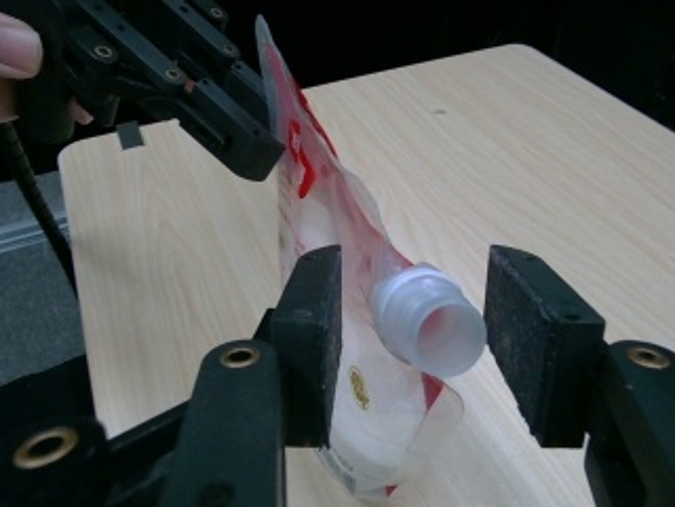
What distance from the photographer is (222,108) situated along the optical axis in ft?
0.63

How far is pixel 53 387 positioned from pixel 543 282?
1.303 feet

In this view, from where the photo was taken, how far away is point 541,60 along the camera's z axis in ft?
1.95

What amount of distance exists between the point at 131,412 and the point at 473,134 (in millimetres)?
399

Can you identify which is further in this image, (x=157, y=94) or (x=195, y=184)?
(x=195, y=184)

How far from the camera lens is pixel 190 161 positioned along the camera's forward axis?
0.45m

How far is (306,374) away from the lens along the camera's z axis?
2.71 inches

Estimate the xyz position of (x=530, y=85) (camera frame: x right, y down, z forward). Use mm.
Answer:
(239, -207, 546)

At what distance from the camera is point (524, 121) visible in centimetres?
49.4

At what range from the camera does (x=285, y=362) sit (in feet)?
0.23

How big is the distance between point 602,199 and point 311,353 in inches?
16.70

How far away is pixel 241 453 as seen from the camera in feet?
0.16

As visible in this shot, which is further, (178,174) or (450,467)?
(178,174)

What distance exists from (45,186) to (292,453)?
135.6 cm

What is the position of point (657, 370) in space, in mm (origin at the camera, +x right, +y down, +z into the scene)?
(43, 16, 59)

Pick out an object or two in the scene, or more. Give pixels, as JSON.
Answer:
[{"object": "white open spout", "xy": [433, 320]}]

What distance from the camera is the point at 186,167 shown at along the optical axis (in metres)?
0.45

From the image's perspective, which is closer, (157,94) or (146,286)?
(157,94)
